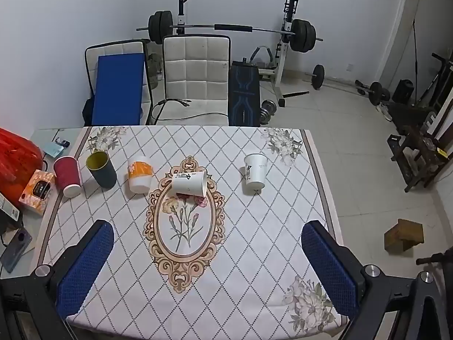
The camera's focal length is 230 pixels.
After turning the image 90 degrees clockwise, is the orange-and-white cup at (x=140, y=171) below or above the white paper cup at (x=256, y=161)?
Above

Pulling a string tight with the white paper cup at (x=256, y=161) as the anchor and the orange-and-white cup at (x=140, y=171) as the far end, which way does it stretch in the image, right or left?
Left

